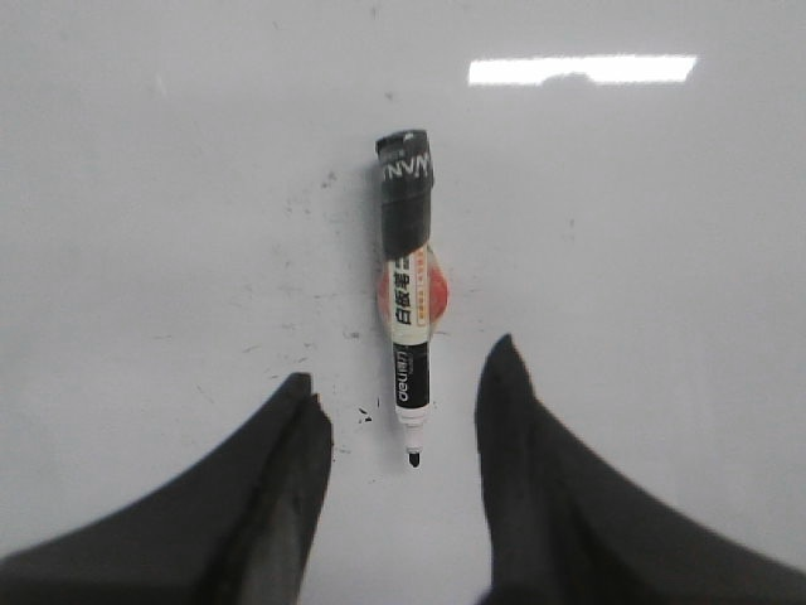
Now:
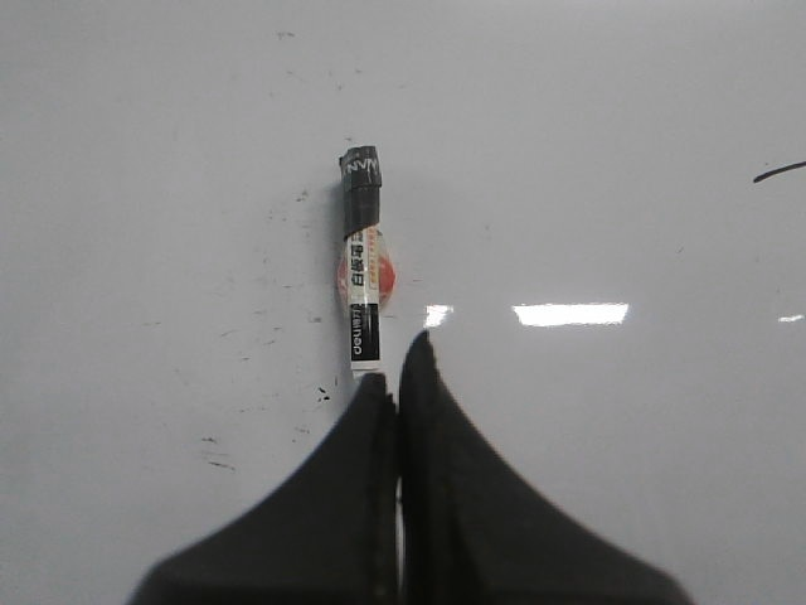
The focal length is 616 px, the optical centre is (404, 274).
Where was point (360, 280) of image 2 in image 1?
[406, 318]
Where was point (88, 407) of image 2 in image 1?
[108, 422]
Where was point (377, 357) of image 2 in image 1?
[426, 402]
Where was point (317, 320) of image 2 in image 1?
[355, 336]
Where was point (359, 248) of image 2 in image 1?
[405, 279]
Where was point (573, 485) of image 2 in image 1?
hidden
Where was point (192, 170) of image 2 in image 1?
[182, 146]
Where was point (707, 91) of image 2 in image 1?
out of view
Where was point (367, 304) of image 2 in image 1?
[414, 345]
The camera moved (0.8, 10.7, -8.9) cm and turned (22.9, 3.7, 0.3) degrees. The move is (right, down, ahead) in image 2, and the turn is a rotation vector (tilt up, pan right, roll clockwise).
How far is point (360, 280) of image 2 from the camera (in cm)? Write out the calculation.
In image 1: (406, 318)
Lens distortion: small
With the camera's turn undone = (406, 318) rotated by (-22.9, -3.7, -0.3) degrees = (364, 588)
Shift in y = 588 - 280 = 308 px
Pixels from centre = 588 - 274 = 314 px
Depth = (focal length · move down - pixels from centre · move ahead) / shift = (616 · 10.7 - 314 · (-8.9)) / 308 = (6591.2 - (-2794.6)) / 308 = 9385.8 / 308 = 30.5 cm
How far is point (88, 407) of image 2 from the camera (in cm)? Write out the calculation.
In image 1: (108, 422)
Lens distortion: small
With the camera's turn undone = (108, 422) rotated by (-22.9, -3.7, -0.3) degrees = (-12, 744)
Shift in y = 744 - 407 = 337 px
Pixels from centre = 744 - 274 = 470 px
Depth = (focal length · move down - pixels from centre · move ahead) / shift = (616 · 10.7 - 470 · (-8.9)) / 337 = (6591.2 - (-4183)) / 337 = 10774.2 / 337 = 32.0 cm
